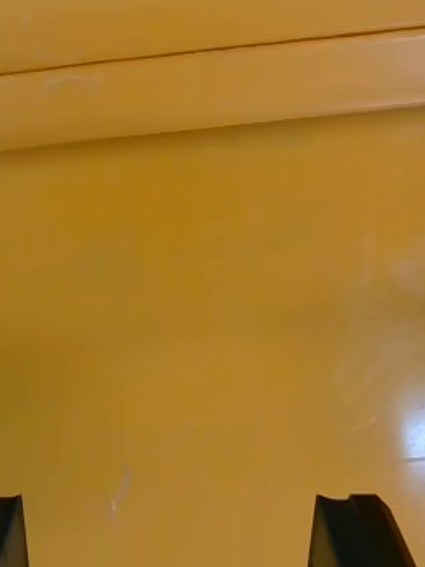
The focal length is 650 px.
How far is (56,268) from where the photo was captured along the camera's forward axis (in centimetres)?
20.5

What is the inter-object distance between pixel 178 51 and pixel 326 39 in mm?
29

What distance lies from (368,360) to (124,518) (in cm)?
10.6

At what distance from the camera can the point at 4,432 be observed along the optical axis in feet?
0.746

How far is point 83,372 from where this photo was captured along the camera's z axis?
0.220 meters

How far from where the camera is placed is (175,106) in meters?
0.125

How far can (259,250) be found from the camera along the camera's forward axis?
208 millimetres

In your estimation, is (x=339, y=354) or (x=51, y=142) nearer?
(x=51, y=142)

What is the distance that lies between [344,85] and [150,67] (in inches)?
1.52

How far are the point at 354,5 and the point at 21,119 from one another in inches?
2.71

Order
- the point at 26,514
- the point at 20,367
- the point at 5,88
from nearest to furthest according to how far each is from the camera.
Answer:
the point at 5,88, the point at 20,367, the point at 26,514

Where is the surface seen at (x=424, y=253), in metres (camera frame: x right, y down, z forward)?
(0.069, -0.010, 0.214)

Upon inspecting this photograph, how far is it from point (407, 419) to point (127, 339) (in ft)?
0.340

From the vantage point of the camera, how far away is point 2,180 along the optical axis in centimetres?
19.1

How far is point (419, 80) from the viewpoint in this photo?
0.416 feet

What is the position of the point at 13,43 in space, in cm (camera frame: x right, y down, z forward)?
(-3.8, -4.6, 11.8)

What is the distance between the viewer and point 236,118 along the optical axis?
12.7 cm

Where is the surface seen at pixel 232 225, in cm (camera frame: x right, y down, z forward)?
(0.6, -1.9, 20.4)

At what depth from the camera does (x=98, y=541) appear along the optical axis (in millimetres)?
249

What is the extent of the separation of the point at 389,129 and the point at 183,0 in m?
0.099

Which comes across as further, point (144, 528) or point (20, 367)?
point (144, 528)

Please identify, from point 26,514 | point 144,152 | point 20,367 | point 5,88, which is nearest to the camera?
point 5,88
